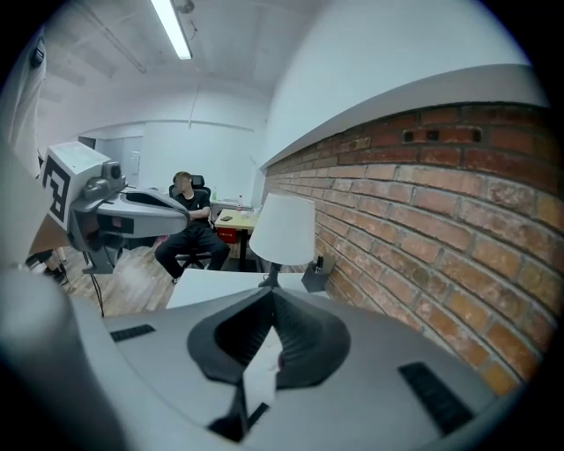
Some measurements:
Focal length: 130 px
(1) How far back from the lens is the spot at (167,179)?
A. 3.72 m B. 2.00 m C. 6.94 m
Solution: B
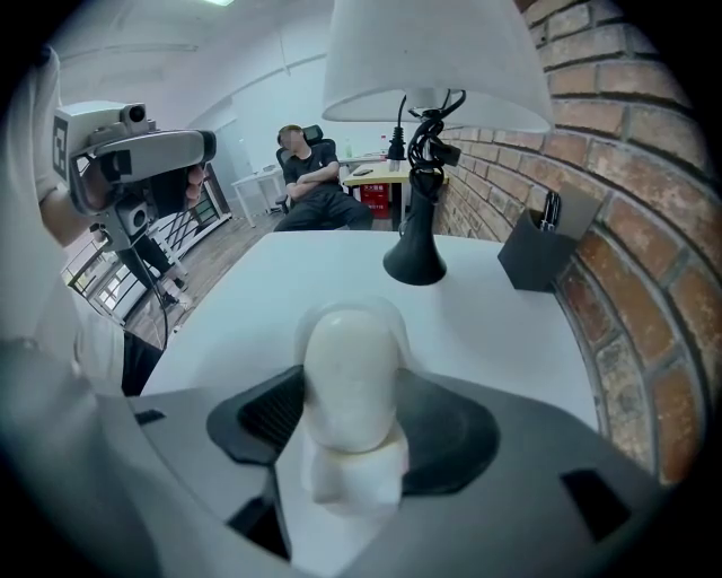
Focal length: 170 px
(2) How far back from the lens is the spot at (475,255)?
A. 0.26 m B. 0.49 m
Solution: A
